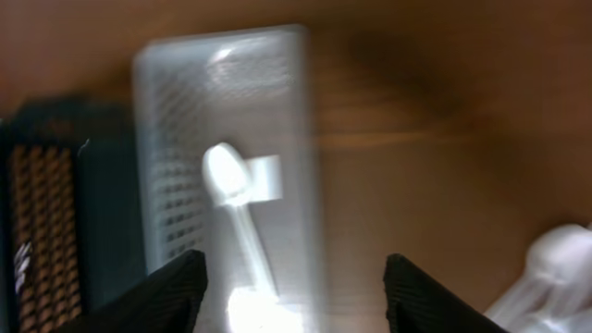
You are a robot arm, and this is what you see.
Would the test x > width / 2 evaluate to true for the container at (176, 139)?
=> no
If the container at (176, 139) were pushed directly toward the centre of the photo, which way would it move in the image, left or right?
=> right
